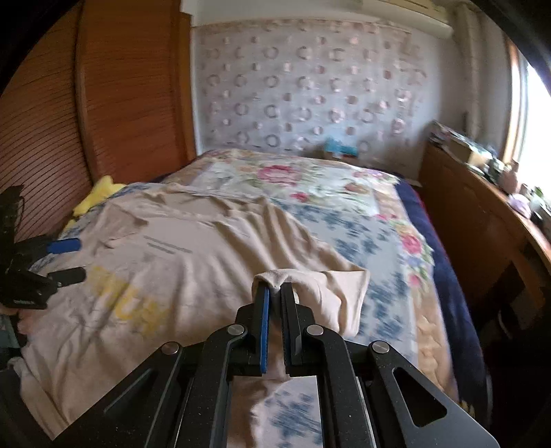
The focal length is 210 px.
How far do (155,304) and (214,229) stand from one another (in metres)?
0.16

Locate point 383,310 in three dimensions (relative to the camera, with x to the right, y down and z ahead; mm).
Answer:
(140, 95, 238)

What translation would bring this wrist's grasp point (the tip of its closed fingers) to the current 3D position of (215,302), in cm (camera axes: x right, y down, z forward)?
(-7.2, 4.3, 11.5)

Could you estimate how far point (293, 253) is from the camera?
0.948 feet

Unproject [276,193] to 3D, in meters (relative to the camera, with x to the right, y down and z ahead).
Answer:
(0.010, -0.207, 1.008)

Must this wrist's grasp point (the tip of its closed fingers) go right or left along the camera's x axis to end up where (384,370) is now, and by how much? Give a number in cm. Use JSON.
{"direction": "right", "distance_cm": 3.7}

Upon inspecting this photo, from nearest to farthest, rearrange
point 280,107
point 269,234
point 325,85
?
point 269,234
point 325,85
point 280,107

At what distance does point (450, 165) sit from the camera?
45.87 inches

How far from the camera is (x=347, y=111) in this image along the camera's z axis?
165.5 centimetres

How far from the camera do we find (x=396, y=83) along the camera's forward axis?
1311 mm

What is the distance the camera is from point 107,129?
67.3cm

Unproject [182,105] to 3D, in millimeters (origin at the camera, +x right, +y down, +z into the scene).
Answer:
(-605, -868, 1128)

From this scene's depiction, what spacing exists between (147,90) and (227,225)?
3.640ft

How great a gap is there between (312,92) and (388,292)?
6.449 ft

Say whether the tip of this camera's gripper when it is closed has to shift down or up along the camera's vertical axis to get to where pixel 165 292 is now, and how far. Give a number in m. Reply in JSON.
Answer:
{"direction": "down", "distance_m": 0.037}

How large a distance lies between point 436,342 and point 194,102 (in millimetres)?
2659

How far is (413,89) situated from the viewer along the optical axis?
129.1cm

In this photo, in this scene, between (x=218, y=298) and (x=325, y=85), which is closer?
(x=218, y=298)

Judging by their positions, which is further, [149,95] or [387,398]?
[149,95]

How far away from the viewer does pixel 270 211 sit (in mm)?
378

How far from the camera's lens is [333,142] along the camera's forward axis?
181.3 centimetres

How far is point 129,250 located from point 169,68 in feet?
4.13

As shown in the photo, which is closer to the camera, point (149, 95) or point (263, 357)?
point (263, 357)

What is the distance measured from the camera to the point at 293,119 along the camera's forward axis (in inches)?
72.10

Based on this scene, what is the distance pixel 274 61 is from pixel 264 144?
897mm

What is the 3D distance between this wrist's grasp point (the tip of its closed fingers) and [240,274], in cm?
15.8

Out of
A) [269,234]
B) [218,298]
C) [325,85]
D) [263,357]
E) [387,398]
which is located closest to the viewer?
[387,398]
